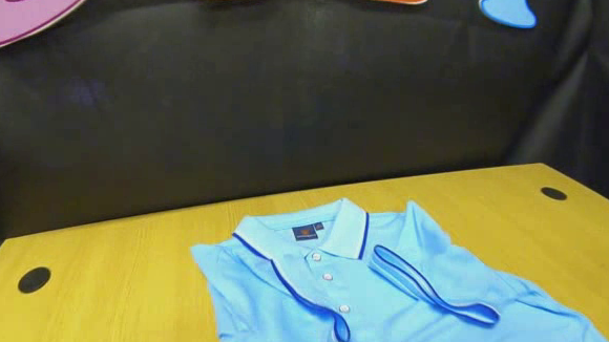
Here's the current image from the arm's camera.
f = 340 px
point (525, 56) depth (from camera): 509 mm
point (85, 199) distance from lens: 421 mm
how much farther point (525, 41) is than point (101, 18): 173 mm
